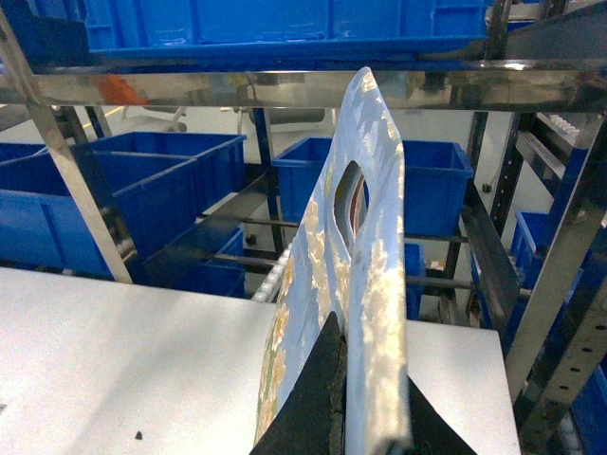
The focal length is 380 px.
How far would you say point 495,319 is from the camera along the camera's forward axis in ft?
2.119

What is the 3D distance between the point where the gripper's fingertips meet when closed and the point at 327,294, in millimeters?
18

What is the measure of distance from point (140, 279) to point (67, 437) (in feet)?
0.906

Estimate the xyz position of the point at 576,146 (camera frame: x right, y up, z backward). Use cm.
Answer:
(26.6, 8.9, -37.8)

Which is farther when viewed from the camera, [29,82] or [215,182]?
[215,182]

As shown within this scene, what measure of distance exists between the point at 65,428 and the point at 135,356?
110 millimetres

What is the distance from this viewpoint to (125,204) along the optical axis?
2.378ft

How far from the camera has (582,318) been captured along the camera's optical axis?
500 millimetres

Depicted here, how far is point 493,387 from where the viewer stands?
1.513 ft

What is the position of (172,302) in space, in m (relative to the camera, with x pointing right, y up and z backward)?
(-0.221, -0.108, -0.611)

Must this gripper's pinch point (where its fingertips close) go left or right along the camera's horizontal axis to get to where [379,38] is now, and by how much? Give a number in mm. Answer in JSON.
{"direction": "right", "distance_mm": 51}

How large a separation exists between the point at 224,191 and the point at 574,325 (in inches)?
35.35

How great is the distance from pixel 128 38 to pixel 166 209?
509 mm

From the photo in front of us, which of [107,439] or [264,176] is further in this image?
[264,176]

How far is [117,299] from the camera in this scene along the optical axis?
0.627 m

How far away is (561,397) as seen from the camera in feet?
2.047

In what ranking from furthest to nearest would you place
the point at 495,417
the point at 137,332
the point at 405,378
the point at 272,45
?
1. the point at 137,332
2. the point at 495,417
3. the point at 272,45
4. the point at 405,378

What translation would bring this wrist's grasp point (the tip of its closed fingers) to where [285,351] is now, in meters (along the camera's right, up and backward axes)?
(-0.019, -0.023, -0.050)

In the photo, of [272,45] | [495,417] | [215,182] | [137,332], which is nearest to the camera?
[272,45]

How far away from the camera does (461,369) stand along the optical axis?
484mm

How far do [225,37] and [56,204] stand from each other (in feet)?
1.696

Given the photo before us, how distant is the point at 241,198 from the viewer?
105.4 centimetres

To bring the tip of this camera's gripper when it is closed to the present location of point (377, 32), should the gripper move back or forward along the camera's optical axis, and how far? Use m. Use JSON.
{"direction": "forward", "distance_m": 0.234}

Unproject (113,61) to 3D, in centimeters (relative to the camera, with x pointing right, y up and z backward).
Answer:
(-25.1, 22.4, -48.4)

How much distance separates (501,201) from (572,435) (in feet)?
1.813

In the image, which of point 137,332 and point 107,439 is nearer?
point 107,439

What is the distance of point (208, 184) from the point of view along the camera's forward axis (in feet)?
3.398
